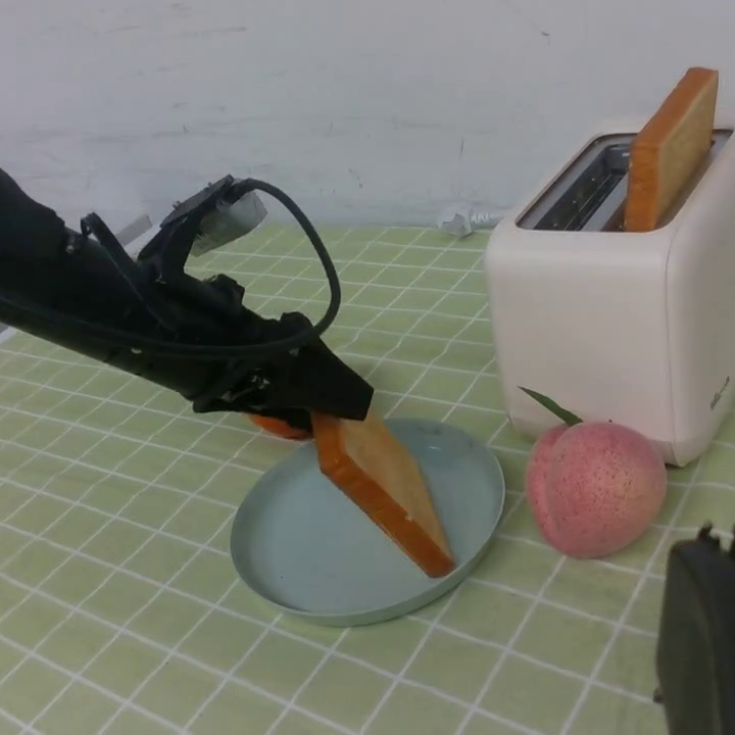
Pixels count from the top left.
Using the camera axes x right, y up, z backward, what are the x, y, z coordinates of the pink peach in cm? (12.8, -4.9, -51.3)
